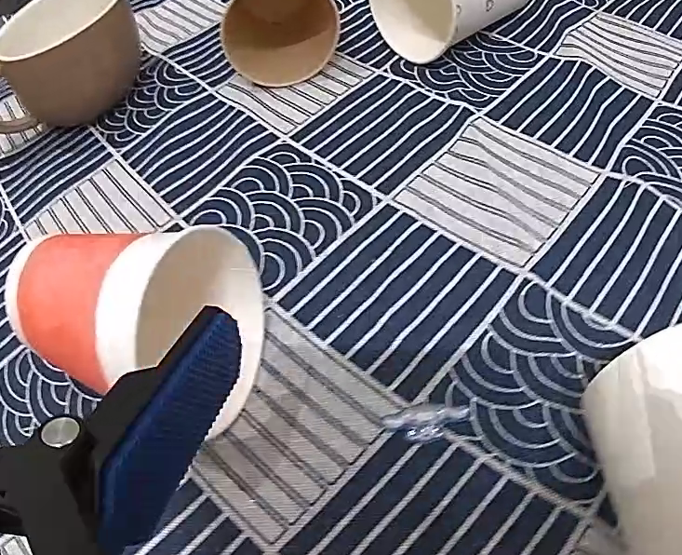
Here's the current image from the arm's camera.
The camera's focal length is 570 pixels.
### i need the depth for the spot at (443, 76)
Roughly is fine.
around 32 centimetres

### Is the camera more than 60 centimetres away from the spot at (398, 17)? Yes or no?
no

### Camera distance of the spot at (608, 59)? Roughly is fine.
around 30 centimetres

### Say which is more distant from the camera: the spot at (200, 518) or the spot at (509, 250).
the spot at (509, 250)

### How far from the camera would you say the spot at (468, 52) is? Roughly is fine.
around 33 centimetres

